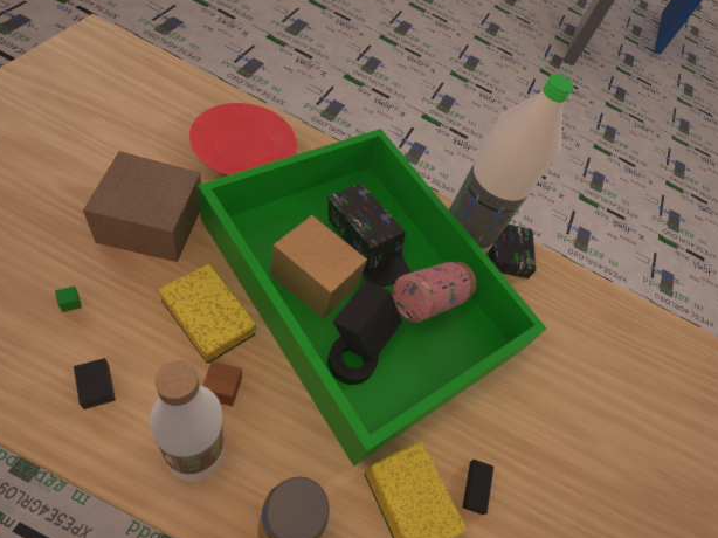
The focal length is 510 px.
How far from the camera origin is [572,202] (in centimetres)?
218.2

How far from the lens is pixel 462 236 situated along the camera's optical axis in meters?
0.733

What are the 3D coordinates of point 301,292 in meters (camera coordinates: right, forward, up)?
(-0.076, 0.692, -0.032)

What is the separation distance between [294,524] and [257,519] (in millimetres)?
131

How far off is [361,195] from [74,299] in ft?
1.269

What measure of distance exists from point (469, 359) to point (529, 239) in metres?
0.241

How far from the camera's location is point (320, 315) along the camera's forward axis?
69.4 centimetres

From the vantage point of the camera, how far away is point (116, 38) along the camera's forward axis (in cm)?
91.5

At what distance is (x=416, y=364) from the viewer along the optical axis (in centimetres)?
69.1

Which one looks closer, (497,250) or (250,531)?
(250,531)

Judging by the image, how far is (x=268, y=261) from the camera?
732 mm

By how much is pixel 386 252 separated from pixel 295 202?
0.571ft

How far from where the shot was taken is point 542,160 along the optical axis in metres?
0.617

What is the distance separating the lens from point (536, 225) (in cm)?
206.5

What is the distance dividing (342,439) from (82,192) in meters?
0.489

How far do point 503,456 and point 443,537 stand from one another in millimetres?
147

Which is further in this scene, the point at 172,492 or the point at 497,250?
the point at 497,250

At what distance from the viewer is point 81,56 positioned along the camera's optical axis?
874 mm

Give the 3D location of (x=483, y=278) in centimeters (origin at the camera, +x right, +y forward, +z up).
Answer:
(18.0, 72.9, -1.4)

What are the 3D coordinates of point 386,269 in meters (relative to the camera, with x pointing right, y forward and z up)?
(0.041, 0.754, -0.001)
